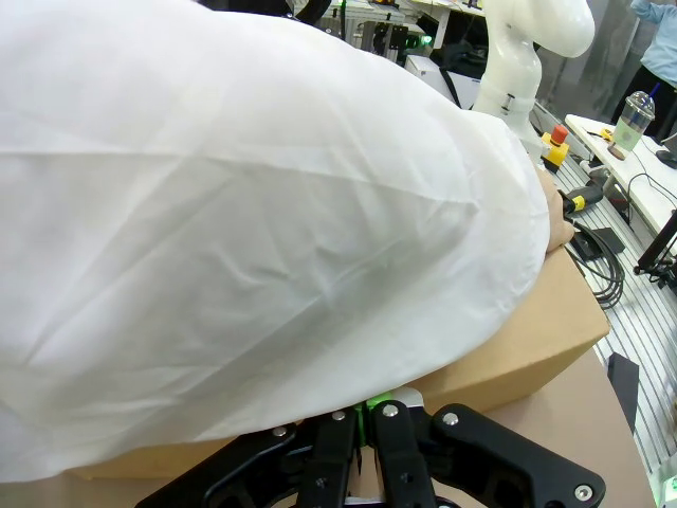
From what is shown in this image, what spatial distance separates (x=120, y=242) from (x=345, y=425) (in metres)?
0.074

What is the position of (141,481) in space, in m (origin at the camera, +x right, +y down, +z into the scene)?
(-0.133, 0.137, 0.198)

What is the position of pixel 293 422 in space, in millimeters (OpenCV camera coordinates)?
(-15, 44, 105)

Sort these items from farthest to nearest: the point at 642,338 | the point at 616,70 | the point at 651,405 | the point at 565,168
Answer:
the point at 616,70 → the point at 565,168 → the point at 642,338 → the point at 651,405

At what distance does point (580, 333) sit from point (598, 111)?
3299 mm

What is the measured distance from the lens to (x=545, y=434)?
0.264 metres

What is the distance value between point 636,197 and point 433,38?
5.724 feet

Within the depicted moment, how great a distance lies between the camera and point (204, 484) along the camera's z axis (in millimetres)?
76

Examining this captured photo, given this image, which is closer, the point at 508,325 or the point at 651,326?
the point at 508,325

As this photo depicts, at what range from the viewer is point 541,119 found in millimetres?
2644

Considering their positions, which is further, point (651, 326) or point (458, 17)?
point (458, 17)

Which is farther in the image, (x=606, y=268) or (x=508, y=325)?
(x=606, y=268)

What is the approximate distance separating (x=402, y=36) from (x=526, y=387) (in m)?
2.078

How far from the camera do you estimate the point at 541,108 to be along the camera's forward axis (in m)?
2.782

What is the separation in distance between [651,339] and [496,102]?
517 millimetres

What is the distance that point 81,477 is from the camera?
0.612ft

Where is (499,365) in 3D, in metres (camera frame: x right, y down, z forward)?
(0.081, 0.049, 0.184)

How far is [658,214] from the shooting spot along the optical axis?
65.3 centimetres

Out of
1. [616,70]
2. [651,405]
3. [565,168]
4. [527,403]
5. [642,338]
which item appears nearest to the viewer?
[527,403]

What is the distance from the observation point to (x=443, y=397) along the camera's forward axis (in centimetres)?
17.8

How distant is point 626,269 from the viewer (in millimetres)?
616

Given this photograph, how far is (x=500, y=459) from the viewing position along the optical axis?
0.260ft

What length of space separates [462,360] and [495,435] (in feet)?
0.322
